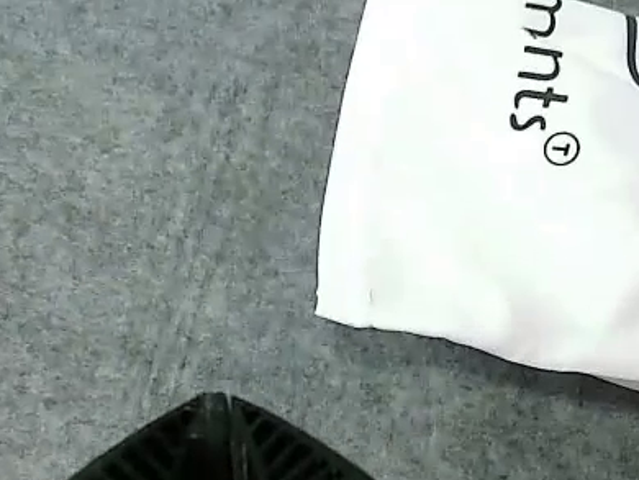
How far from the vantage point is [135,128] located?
292 mm

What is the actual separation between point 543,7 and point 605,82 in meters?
0.037

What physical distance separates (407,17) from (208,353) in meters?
0.149

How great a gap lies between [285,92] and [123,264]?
3.60 inches

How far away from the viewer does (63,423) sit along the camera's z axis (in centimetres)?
26.6

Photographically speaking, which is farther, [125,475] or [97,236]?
[97,236]

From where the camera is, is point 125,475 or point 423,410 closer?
point 125,475

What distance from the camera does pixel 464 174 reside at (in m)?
0.278

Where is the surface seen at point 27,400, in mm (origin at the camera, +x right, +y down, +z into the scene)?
(-109, 60, 268)

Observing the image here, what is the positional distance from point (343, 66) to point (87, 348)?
0.479ft

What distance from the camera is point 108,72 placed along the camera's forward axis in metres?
0.297

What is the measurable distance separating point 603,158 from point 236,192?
0.433 feet

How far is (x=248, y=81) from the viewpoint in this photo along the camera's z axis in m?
0.296

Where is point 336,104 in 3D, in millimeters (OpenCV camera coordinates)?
(6, -52, 293)

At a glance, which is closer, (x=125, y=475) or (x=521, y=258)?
(x=125, y=475)

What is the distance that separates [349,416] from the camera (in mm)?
265

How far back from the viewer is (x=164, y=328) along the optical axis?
273 millimetres

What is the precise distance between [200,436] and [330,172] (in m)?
0.178

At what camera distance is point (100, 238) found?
0.924 ft

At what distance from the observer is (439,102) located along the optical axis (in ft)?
0.937

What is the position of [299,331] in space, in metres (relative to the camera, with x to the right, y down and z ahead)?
(-0.007, 0.034, 0.273)
